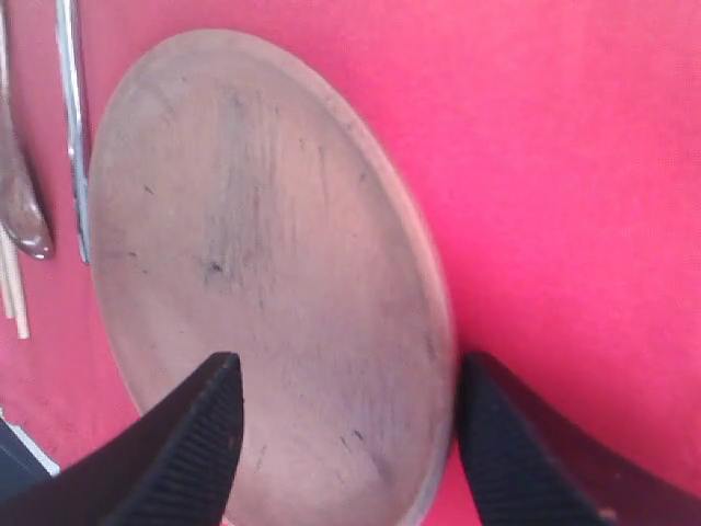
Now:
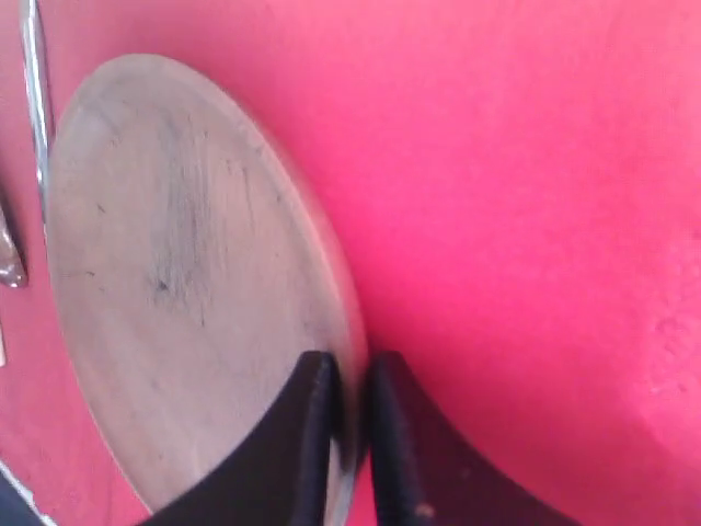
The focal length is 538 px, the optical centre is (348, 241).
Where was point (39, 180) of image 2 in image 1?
[72, 156]
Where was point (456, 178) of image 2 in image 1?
[518, 160]
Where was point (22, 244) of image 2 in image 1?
[50, 217]
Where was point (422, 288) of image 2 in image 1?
[476, 263]
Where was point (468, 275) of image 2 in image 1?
[523, 251]
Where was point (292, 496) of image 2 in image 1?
on the gripper
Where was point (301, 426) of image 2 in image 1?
on the gripper
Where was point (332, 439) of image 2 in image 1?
on the gripper
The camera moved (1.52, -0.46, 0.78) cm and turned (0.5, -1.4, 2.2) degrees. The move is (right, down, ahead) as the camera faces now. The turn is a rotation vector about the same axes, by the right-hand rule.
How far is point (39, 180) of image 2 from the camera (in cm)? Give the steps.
In image 1: (72, 156)
Lens distortion: small
With the camera's turn undone = (72, 156) rotated by (-0.5, 1.4, -2.2) degrees = (86, 172)
Parallax in x = 86 - 39 = 47 px
Pixels from centre = 86 - 348 = -262 px
Depth = (focal length * move right - pixels from centre * move ahead) / parallax = (538 * 1.52 - (-262) * 0.78) / 47 = (817.76 - (-204.36)) / 47 = 1022.12 / 47 = 21.7 cm
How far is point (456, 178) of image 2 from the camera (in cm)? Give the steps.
In image 1: (518, 160)
Lens distortion: small
With the camera's turn undone = (518, 160) rotated by (-0.5, 1.4, -2.2) degrees = (529, 157)
Parallax in x = 529 - 456 = 73 px
Pixels from centre = 529 - 348 = 181 px
Depth = (focal length * move right - pixels from centre * move ahead) / parallax = (538 * 1.52 - 181 * 0.78) / 73 = (817.76 - 141.18) / 73 = 676.58 / 73 = 9.3 cm
